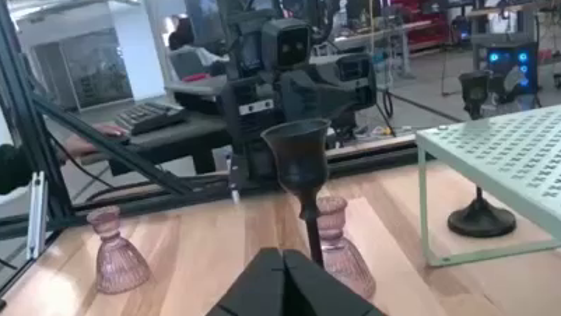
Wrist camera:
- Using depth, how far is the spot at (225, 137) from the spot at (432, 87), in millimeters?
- Approximately 3821 mm.
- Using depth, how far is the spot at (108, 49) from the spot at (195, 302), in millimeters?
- Approximately 4014 mm.
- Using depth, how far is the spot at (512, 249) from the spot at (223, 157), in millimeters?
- Approximately 752 mm.
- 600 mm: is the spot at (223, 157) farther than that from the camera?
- Yes.
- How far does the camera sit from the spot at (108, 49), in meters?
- Approximately 4.028 m.
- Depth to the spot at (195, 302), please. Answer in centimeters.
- Approximately 45.9 cm.
